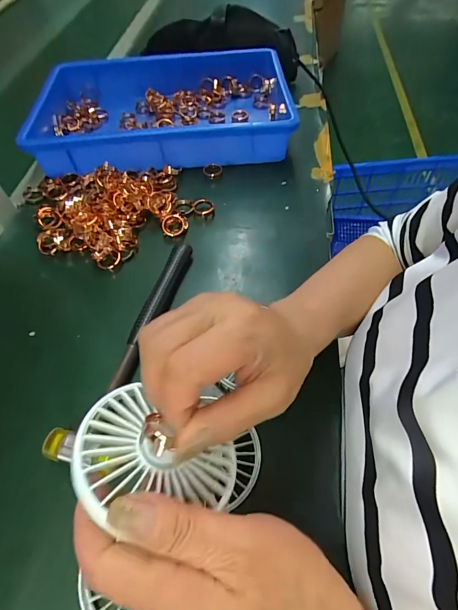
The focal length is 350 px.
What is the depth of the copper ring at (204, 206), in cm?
44.7
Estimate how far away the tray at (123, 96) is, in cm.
54.6
